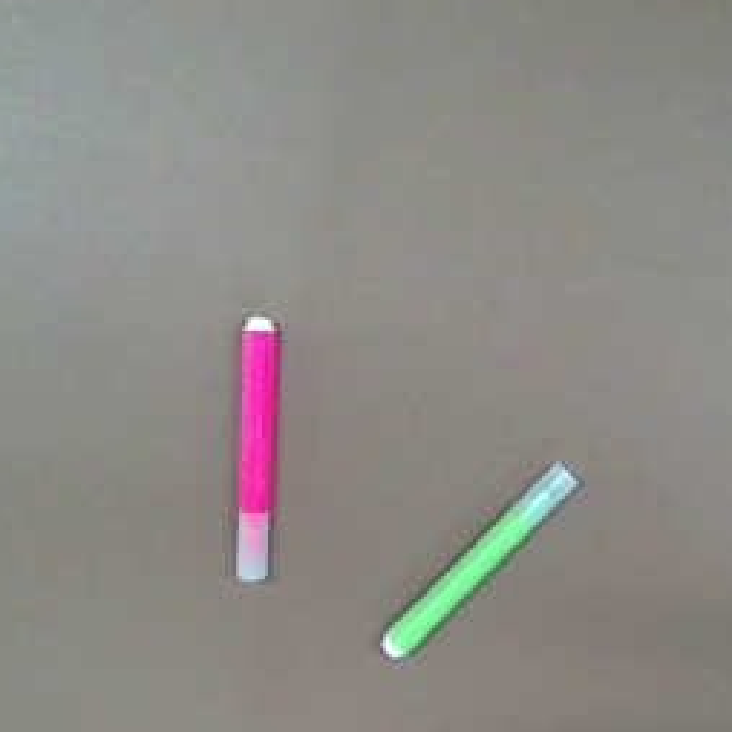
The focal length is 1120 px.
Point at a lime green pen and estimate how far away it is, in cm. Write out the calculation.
Position in the image: (551, 491)
Edges: (388, 652), (569, 470)
Span in pixels = √((569 - 388)² + (652 - 470)²) = 257 px
Physical span ≈ 13.2 cm
Distance = focal length × physical span / span in pixels = 1120 × 13.2 / 257 = 57.5 cm
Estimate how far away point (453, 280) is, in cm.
55.7
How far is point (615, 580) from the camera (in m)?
0.58
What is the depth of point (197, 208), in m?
0.55
